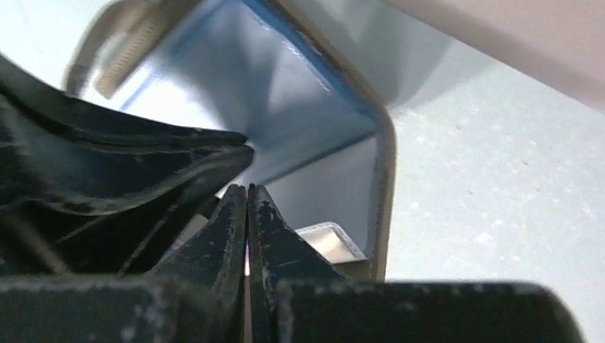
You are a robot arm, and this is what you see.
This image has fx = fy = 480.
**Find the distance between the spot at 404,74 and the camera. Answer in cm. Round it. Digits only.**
15

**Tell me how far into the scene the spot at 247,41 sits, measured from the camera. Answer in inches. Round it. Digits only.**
6

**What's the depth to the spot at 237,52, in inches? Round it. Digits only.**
6

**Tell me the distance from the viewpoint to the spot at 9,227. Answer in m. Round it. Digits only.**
0.07

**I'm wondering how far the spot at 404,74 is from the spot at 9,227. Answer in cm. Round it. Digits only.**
12

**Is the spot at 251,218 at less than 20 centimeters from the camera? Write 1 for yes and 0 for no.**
1

